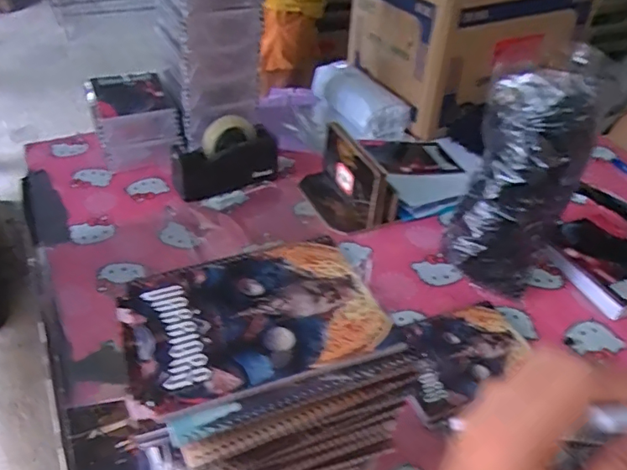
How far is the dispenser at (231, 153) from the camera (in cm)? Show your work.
Opposite edges: (171, 175), (275, 139)
Real size ≈ 20.9 cm
Apparent size = √((275 - 171)² + (175 - 139)²) = 110 px
Focal length ≈ 520 px
Depth = focal length · real size / apparent size = 520 · 20.9 / 110 = 98.8 cm
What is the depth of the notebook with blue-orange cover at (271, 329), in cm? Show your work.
Opposite edges: (129, 389), (385, 312)
Real size ≈ 22.1 cm
Apparent size = √((385 - 129)² + (389 - 312)²) = 267 px
Depth = focal length · real size / apparent size = 520 · 22.1 / 267 = 43.0 cm
